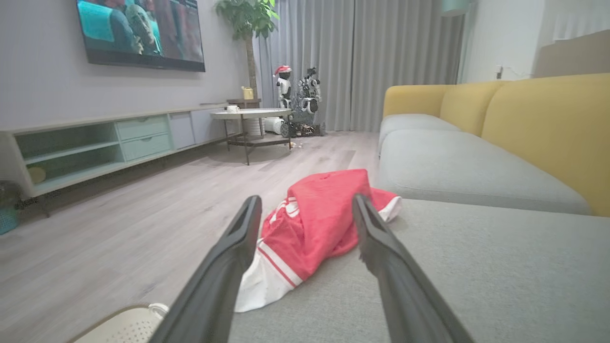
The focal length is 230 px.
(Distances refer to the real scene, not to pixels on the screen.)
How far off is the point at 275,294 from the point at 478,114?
184.5cm

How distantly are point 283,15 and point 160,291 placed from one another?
4152 millimetres

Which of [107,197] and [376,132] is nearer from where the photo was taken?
[107,197]

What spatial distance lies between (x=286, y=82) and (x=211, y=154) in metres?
1.812

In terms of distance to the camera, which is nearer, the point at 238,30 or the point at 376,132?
the point at 238,30

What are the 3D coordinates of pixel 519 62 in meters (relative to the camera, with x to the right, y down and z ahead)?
(1.590, -0.887, 1.644)

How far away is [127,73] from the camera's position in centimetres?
190.4

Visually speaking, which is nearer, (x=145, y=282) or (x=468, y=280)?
(x=468, y=280)

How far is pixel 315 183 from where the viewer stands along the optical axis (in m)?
0.428

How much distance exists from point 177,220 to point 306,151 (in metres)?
1.612

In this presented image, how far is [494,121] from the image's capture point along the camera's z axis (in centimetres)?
132.1

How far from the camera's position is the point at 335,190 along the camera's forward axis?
1.302ft

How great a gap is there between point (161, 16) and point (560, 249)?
293.0 cm

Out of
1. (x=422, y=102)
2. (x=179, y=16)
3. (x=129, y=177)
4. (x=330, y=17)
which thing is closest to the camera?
(x=129, y=177)

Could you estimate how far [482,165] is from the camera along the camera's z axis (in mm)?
777

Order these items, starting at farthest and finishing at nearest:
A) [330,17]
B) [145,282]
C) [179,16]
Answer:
[330,17] → [179,16] → [145,282]

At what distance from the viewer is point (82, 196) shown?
1.561 meters

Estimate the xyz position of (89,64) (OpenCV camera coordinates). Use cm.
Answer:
(-158.0, -86.9, 163.2)

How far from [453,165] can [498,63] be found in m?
1.944

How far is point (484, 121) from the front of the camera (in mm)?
1468

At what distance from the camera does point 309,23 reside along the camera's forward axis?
11.662 feet

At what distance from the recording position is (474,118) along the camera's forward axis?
1.576 metres

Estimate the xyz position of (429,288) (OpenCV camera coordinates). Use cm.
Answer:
(3.3, 2.8, 6.1)
